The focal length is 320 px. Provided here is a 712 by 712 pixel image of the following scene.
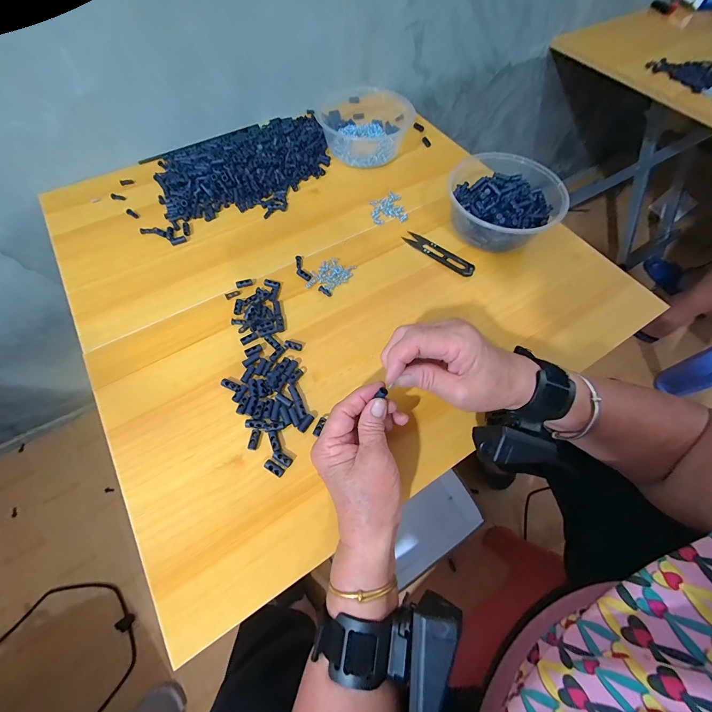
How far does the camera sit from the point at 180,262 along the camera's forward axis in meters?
0.38

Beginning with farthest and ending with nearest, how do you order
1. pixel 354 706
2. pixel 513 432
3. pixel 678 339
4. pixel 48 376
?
1. pixel 678 339
2. pixel 48 376
3. pixel 513 432
4. pixel 354 706

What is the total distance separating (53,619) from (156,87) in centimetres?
89.7

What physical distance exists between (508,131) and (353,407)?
88.0 centimetres

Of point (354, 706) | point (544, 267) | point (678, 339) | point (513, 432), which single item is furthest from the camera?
point (678, 339)

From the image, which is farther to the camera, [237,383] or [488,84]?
[488,84]

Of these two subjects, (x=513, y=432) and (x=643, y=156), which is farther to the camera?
(x=643, y=156)

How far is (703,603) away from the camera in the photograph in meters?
0.17

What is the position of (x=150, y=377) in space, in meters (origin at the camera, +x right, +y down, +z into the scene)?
(-0.203, 0.021, 0.313)

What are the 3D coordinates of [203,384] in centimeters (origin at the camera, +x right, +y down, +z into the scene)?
(-15.1, 2.8, 31.3)

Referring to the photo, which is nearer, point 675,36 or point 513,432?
point 513,432

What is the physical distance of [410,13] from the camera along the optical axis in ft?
1.60

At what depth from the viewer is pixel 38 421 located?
28.99 inches

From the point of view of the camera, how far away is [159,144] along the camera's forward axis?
45.8cm

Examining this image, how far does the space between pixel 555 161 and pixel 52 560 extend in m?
1.58

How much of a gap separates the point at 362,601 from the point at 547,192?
0.46 meters

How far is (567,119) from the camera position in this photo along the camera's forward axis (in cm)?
82.8

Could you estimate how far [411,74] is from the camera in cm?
56.2

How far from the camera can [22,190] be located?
0.42m

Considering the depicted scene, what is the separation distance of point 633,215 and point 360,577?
101.9 centimetres

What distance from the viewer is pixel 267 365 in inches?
12.66

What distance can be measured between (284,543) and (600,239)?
53.41 inches

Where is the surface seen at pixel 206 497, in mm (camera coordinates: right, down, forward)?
(-127, 120, 269)
